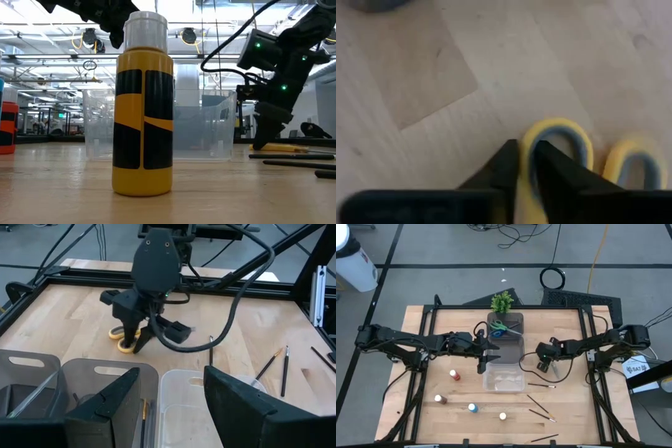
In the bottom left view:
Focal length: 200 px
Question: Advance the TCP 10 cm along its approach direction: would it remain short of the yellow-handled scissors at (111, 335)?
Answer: yes

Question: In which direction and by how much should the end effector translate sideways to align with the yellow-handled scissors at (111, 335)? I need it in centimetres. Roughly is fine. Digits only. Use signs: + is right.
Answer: -10

